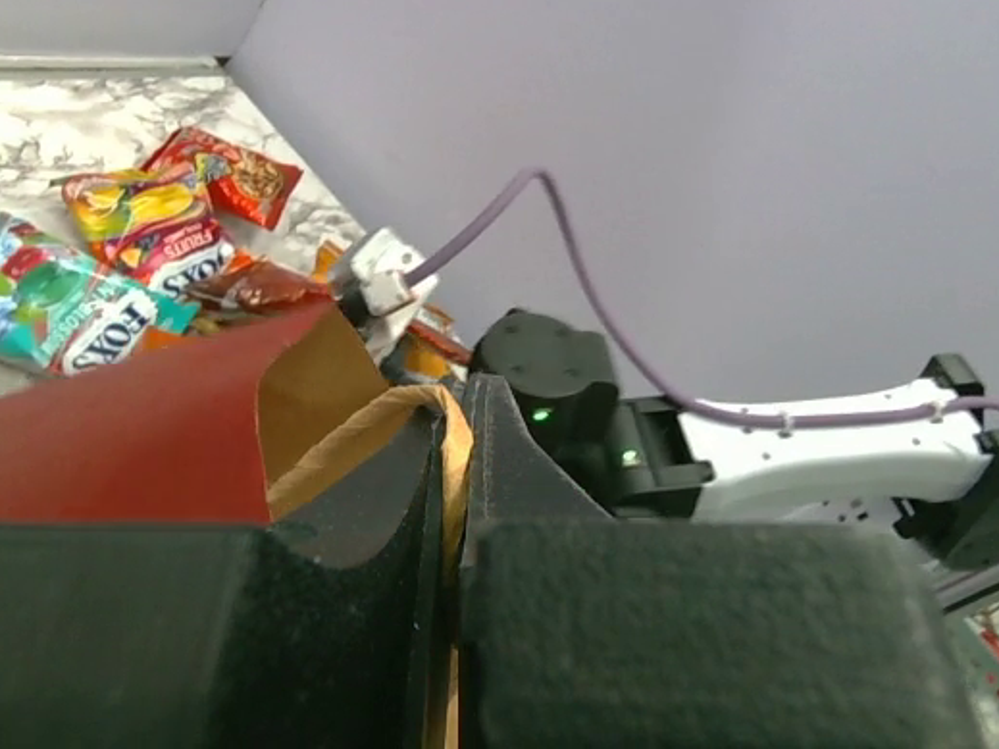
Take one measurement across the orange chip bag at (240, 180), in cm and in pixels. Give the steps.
Actual span ≈ 12.8 cm
Endpoints: (160, 148), (286, 199)
Span in pixels = √((286 - 160)² + (199 - 148)²) = 136 px
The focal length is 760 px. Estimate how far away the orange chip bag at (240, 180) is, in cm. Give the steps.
Depth = focal length × actual span / span in pixels = 760 × 12.8 / 136 = 71.5 cm
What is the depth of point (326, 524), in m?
0.076
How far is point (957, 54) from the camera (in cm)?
67.4
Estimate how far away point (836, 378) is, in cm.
79.3
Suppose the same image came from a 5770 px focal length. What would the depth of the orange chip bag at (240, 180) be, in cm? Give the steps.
Depth = focal length × actual span / span in pixels = 5770 × 12.8 / 136 = 543.1 cm
